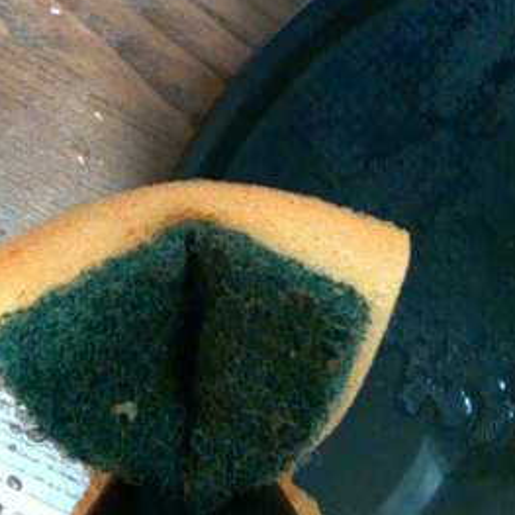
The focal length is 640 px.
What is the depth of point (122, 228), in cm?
7.9
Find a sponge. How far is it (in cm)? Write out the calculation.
Pixel: (187, 308)
Opposite edges: (110, 473), (225, 184)
Span in the image = √((225 − 110)² + (473 − 184)²) = 311 px
Physical span ≈ 3.9 cm
Depth = focal length × physical span ÷ span in the image = 640 × 3.9 ÷ 311 = 8.0 cm
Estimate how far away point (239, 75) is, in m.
0.194
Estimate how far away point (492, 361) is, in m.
0.234
